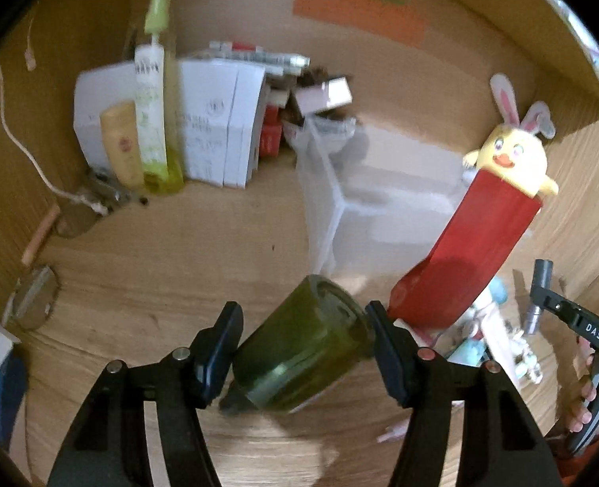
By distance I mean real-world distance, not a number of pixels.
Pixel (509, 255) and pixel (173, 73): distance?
19.3 inches
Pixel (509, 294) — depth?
8.5 inches
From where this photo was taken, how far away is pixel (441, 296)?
5.6 inches
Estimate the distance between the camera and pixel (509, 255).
10.8 inches
